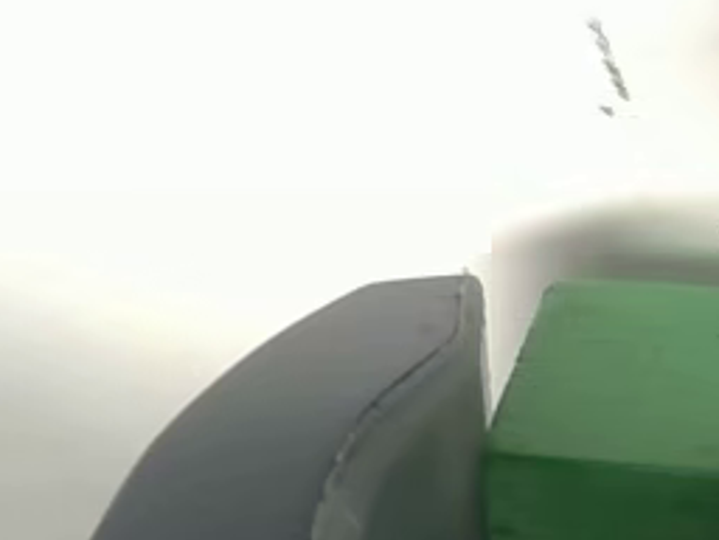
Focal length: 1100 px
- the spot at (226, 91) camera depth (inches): 7
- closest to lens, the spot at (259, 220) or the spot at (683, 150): spot at (683, 150)
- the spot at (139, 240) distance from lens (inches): 8
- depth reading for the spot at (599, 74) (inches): 6
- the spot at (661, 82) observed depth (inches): 6
